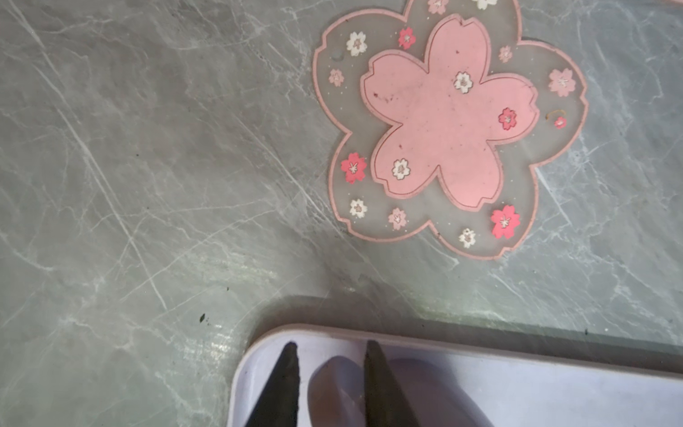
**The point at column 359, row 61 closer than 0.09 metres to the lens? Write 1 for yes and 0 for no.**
0

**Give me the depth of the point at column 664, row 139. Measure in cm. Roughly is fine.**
18 centimetres

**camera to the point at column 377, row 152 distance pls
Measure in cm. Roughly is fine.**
17 centimetres

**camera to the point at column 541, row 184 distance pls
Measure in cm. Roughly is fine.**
18 centimetres

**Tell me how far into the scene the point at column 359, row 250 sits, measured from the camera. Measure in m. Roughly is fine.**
0.18 metres

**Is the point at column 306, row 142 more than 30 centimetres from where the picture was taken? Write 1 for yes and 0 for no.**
0

